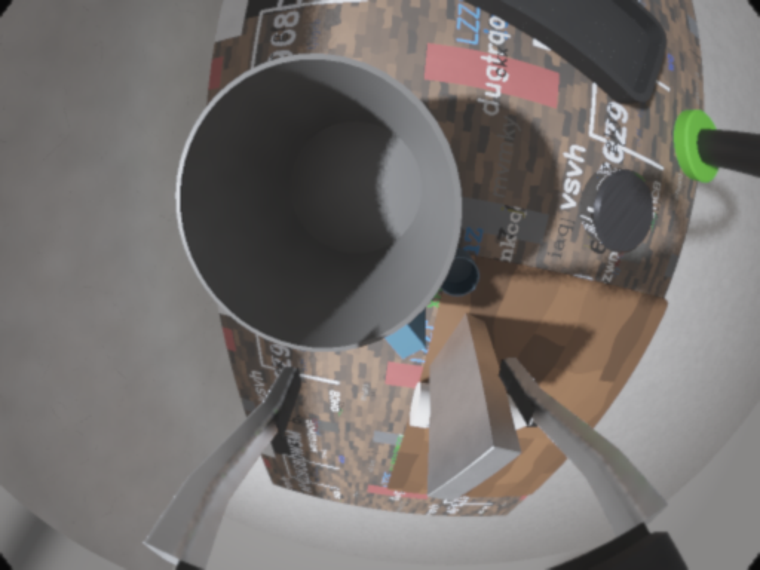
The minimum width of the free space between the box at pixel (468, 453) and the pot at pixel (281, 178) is 3.6 in.
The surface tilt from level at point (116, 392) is 90°.
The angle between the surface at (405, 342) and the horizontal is 0°.
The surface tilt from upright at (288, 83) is 4°.
